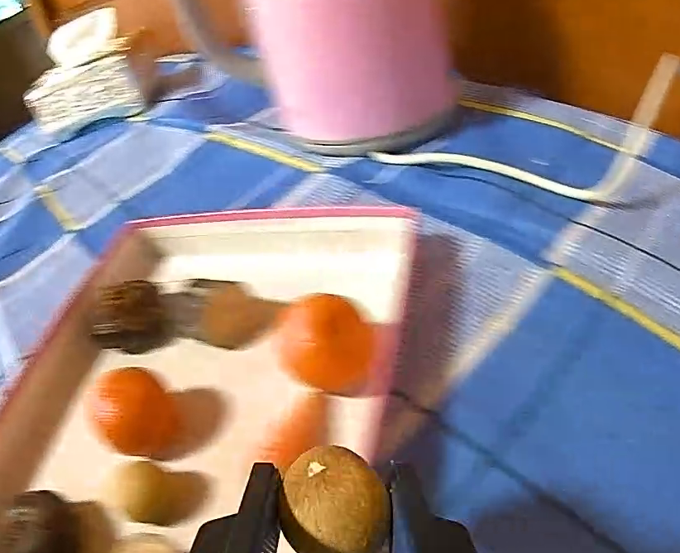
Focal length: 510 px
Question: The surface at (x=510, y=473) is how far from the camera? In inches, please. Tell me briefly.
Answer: The estimated depth of the surface at (x=510, y=473) from the camera is 7.0in.

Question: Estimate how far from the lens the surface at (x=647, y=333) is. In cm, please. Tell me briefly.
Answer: The surface at (x=647, y=333) appears at a camera distance of 21.4cm.

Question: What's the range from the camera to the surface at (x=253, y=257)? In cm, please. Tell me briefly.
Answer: In camera coordinates, the surface at (x=253, y=257) has a depth of 30.1cm.

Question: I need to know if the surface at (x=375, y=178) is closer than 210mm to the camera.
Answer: No

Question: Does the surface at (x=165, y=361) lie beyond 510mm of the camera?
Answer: No

